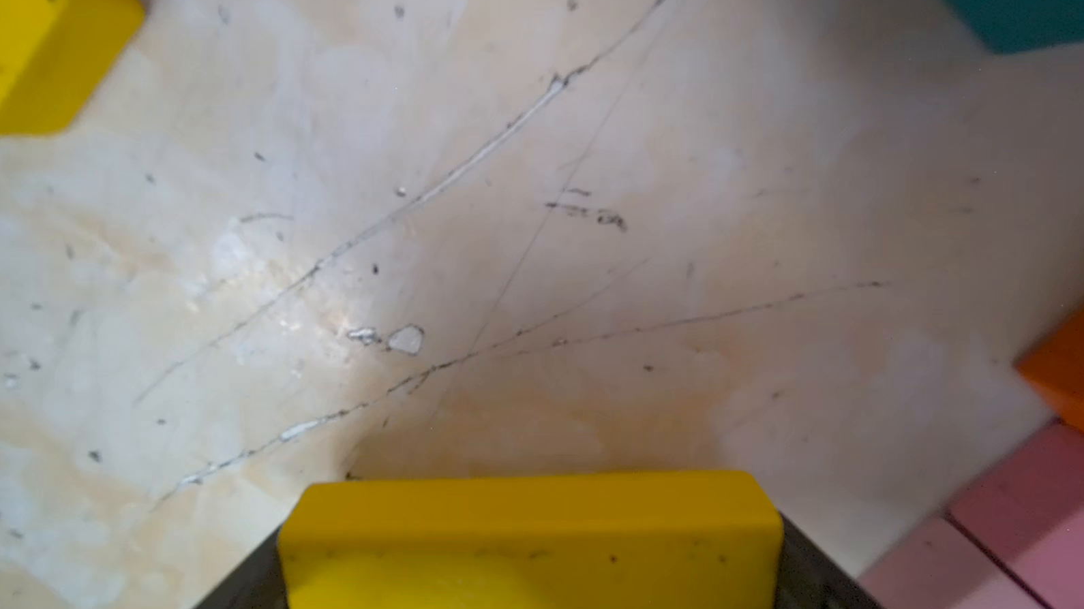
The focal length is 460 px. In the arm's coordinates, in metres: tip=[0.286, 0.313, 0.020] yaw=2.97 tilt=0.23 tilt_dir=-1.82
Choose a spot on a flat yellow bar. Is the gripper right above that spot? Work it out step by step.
Flat yellow bar: at (530, 594)
Where the gripper would land: (518, 551)
Gap right in the image: about 0.002 m
Gap up in the image: about 0.002 m
Image right, in the arm's axes = (cos(yaw), sin(yaw)) = (cos(2.97), sin(2.97)) = (-0.985, 0.171)
Image up, in the arm's axes = (-sin(yaw), cos(yaw)) = (-0.171, -0.985)
Move = gap right * image right + gap up * image up = 0.002 * (-0.985, 0.171) + 0.002 * (-0.171, -0.985) = (-0.002, -0.002) m
New position = tip + move = (0.286, 0.313) + (-0.002, -0.002) = (0.284, 0.311) m
Distance to move = sqrt((-0.002)^2 + (-0.002)^2) = 0.003 m
Lined up (within 0.02 m)? 0.003 < 0.02, so yes
